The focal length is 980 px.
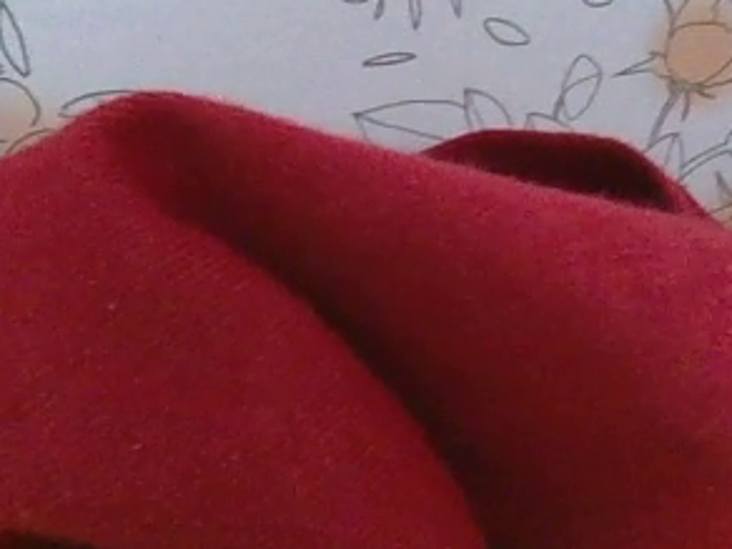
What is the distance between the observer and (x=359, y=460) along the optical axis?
0.079 meters

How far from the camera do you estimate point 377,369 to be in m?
0.086

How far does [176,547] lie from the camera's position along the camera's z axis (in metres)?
0.076

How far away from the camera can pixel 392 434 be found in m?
0.082

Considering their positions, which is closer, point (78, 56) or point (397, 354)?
point (397, 354)

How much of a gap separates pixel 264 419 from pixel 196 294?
0.011 metres

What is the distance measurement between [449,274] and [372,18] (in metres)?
0.072

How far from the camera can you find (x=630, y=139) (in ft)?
0.511

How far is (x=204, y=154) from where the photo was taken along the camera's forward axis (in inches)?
3.19

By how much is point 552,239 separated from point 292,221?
0.022m

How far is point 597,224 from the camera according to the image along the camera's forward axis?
0.086 metres

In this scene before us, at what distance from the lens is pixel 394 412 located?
0.084 meters

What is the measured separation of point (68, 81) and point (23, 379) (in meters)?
0.070

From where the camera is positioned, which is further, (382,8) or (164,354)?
(382,8)

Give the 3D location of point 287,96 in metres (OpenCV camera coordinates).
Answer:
(-0.012, -0.026, 0.142)

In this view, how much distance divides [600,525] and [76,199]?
0.181 ft

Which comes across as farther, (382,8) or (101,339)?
(382,8)

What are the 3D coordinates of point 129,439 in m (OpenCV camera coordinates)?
(-0.018, 0.013, 0.076)

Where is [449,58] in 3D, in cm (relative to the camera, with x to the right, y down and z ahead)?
(1.3, -3.2, 14.7)

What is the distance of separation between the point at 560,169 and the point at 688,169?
0.113 ft

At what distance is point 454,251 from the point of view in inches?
3.26
